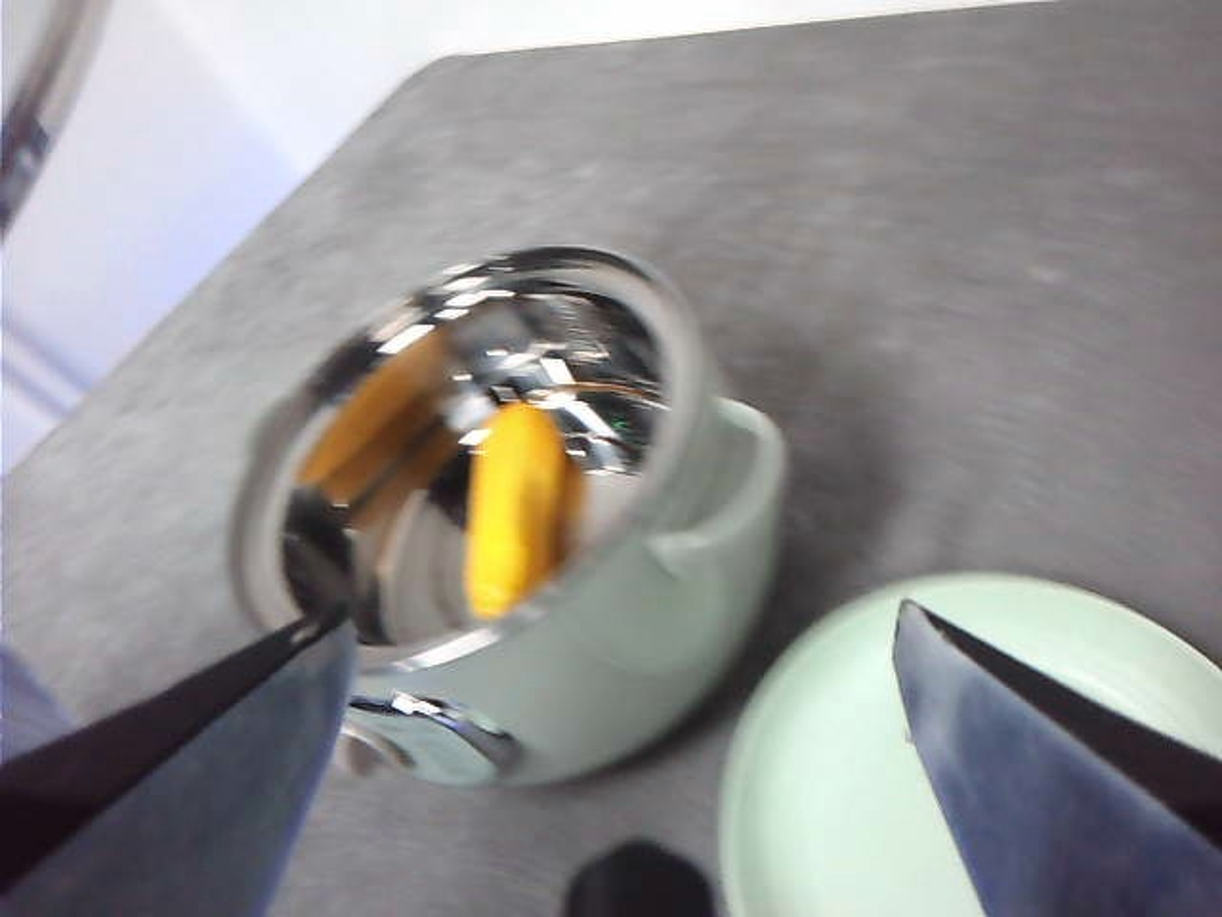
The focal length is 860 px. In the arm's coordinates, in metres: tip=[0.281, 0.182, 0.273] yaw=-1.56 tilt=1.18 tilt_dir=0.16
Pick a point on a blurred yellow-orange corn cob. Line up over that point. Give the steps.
Blurred yellow-orange corn cob: pixel (518, 505)
Where the gripper would land: below the image
Gap right in the image ~ -0.113 m
Gap up in the image ~ 0.198 m
Image right, in the arm's axes = (cos(yaw), sin(yaw)) = (cos(-1.56), sin(-1.56)) = (0.011, -1.000)
Image up, in the arm's axes = (-sin(yaw), cos(yaw)) = (1.000, 0.011)
Move = gap right * image right + gap up * image up = -0.113 * (0.011, -1.000) + 0.198 * (1.000, 0.011) = (0.197, 0.115) m
New position = tip + move = (0.281, 0.182) + (0.197, 0.115) = (0.478, 0.297) m
Length of the move = sqrt(0.197**2 + 0.115**2) = 0.228 m
Already lined up (within 0.02 m)? 0.228 >= 0.02, so no
